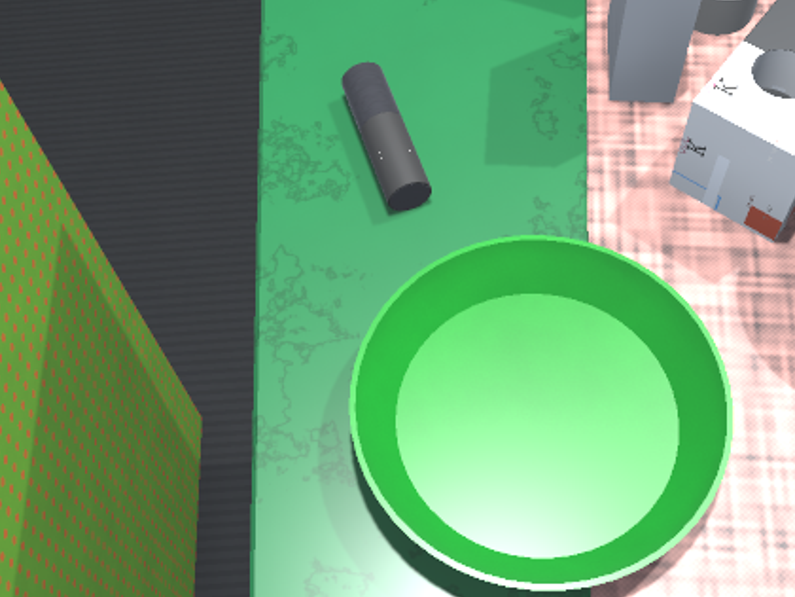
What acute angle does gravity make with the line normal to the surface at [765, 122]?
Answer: 0°.
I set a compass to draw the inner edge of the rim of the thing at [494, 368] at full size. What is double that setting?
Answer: 12 cm.
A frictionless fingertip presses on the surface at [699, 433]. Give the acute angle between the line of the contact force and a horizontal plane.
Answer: 37°.
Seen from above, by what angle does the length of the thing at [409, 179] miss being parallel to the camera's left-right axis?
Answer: 72°.
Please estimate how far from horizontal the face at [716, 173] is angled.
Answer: 90°.
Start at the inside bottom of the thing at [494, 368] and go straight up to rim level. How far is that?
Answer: 2 cm.
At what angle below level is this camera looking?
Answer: 61°.
